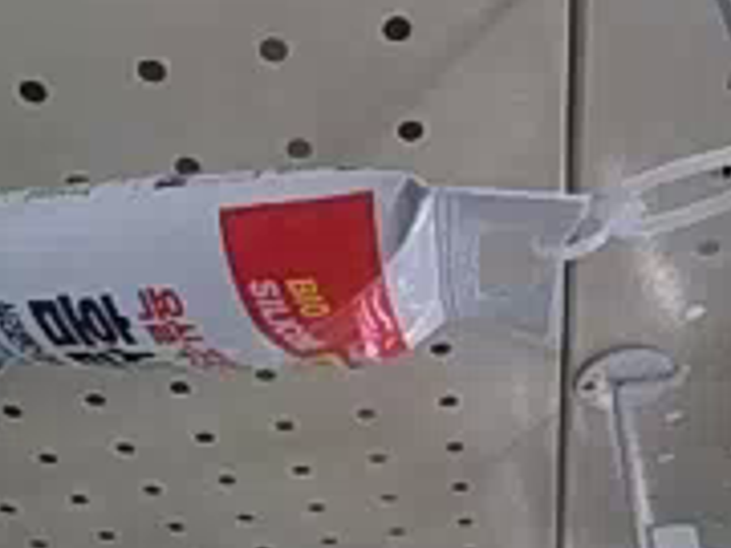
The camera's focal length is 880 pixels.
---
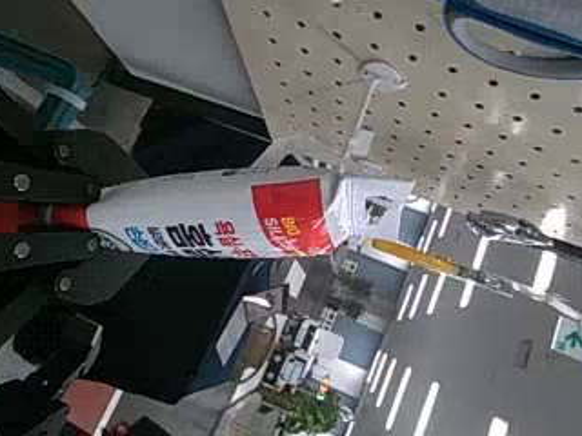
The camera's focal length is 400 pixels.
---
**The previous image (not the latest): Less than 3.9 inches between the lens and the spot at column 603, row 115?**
nope

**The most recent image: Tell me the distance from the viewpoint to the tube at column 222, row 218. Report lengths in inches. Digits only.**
3.8

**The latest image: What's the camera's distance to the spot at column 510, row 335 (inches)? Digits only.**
117.4

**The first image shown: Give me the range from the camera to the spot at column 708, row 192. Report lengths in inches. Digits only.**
9.6

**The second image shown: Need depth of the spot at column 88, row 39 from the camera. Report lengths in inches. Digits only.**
21.0

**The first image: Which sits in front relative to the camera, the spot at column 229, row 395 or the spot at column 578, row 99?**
spot at column 578, row 99

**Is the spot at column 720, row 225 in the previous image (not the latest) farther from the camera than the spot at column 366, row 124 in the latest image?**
nope

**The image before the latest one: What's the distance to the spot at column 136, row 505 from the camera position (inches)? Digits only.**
13.4

